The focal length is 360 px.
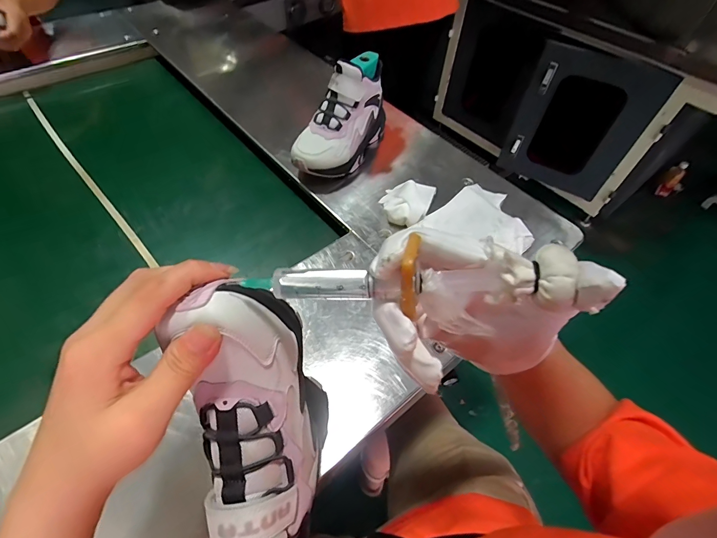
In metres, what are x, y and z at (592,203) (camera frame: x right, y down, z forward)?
(1.025, -0.286, 1.586)

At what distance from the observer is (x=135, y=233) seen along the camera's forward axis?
57.2 cm

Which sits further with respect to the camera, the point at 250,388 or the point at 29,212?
the point at 29,212

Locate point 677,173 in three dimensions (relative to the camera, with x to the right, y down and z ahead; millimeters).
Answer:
(1553, -464, 1763)

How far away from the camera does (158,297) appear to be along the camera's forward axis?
0.193 meters

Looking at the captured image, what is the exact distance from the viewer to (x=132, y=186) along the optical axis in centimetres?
64.8

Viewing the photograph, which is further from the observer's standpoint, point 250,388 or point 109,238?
point 109,238

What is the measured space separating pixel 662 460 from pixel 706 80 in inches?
56.12

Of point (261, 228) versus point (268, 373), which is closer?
point (268, 373)

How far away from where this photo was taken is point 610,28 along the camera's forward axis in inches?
46.91

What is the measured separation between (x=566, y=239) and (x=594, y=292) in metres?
0.475

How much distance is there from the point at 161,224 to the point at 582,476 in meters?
0.632

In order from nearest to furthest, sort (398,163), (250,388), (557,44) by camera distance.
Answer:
1. (250,388)
2. (398,163)
3. (557,44)

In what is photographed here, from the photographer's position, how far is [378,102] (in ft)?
2.137

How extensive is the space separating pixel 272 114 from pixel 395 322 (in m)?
0.928

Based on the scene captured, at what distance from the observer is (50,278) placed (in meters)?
0.827

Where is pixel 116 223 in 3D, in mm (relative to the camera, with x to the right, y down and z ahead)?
(-389, -73, 582)

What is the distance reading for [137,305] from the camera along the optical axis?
0.621ft

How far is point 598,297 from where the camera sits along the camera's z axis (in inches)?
6.20

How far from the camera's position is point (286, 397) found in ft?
0.796

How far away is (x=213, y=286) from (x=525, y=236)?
0.467 meters

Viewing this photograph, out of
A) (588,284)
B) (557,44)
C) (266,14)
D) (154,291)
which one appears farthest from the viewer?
(557,44)

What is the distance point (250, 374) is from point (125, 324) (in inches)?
2.94
